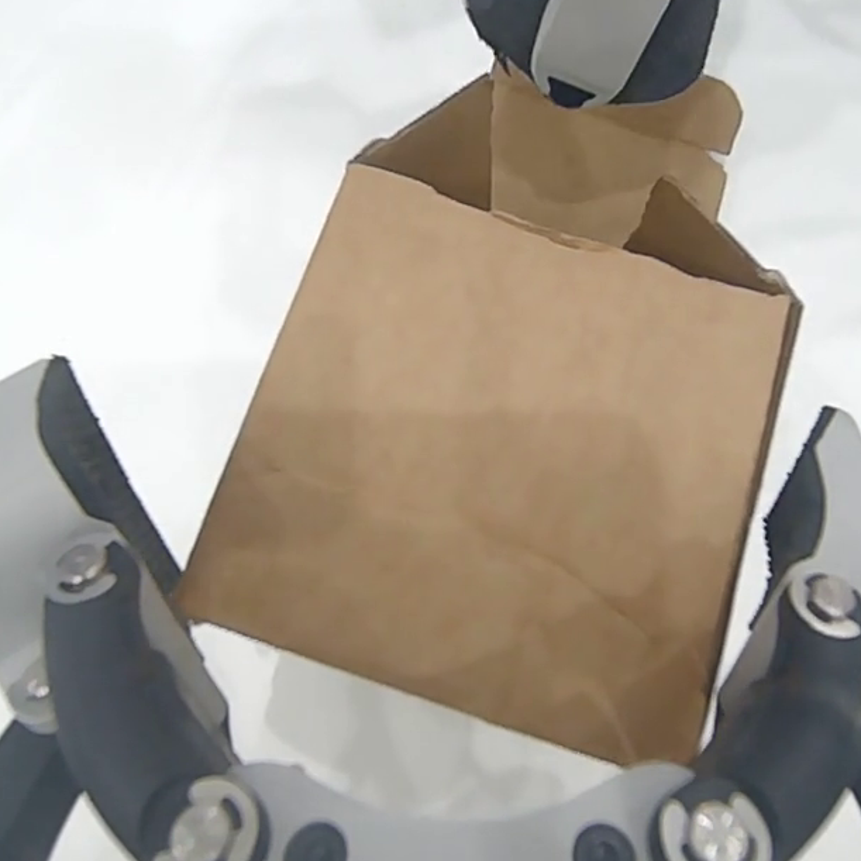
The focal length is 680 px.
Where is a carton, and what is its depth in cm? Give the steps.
Pixel: (513, 419)
Edge pixels: (281, 329), (756, 495)
Apparent size = √((756 − 281)² + (495 − 329)²) = 503 px
Real size ≈ 8.1 cm
Depth = focal length × real size / apparent size = 680 × 8.1 / 503 = 11.0 cm
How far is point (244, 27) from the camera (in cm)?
22.0
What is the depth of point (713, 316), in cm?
11.2
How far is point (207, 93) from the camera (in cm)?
21.3
